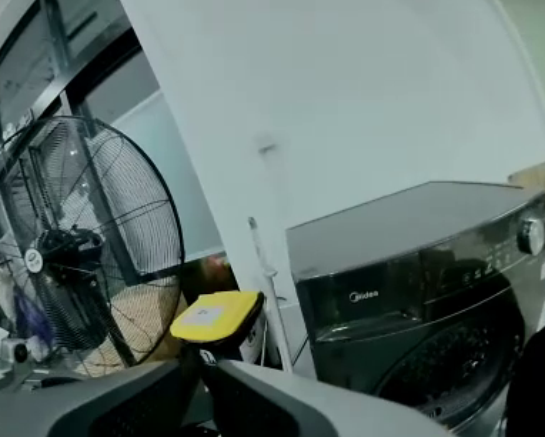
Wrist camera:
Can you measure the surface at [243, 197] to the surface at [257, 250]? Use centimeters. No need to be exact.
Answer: 50
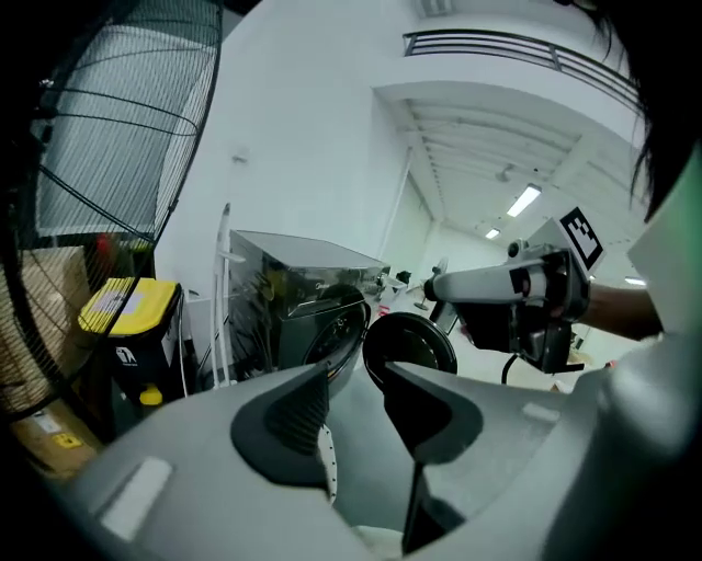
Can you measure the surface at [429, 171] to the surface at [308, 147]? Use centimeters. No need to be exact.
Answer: 255
